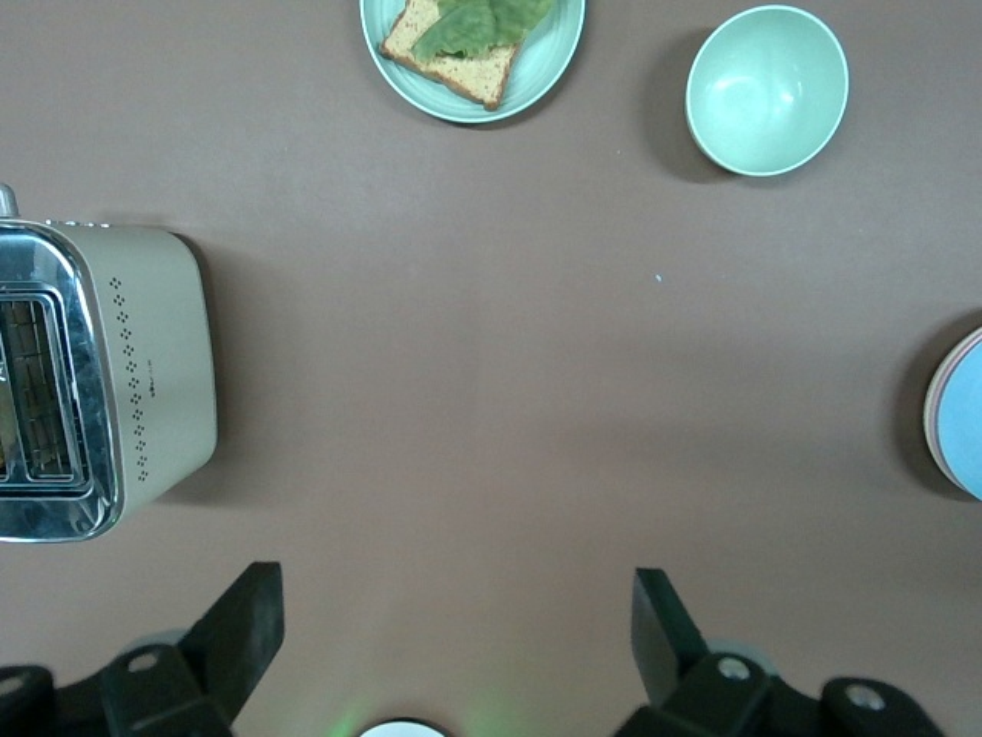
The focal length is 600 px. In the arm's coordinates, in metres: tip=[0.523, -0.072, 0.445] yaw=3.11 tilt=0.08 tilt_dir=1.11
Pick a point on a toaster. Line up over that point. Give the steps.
Toaster: pixel (108, 375)
Going straight down, the gripper lands at: (501, 363)
Gap right in the picture ≈ -0.295 m
Gap up in the picture ≈ 0.020 m (measured in the arm's xy plane; from this camera angle, the point appears below the landing spot)
Picture right, in the arm's axes = (cos(yaw), sin(yaw)) = (cos(3.11), sin(3.11)) = (-1.000, 0.032)
Picture up, in the arm's axes = (-sin(yaw), cos(yaw)) = (-0.032, -1.000)
Move = gap right × picture right + gap up × picture up = -0.295 × (-1.000, 0.032) + 0.020 × (-0.032, -1.000) = (0.294, -0.029) m
Target = tip + move = (0.523, -0.072) + (0.294, -0.029) = (0.817, -0.101) m
Length of the move = √(0.294² + (-0.029)²) = 0.295 m
Lined up before the move (within 0.02 m)? 0.295 ≥ 0.02, so no
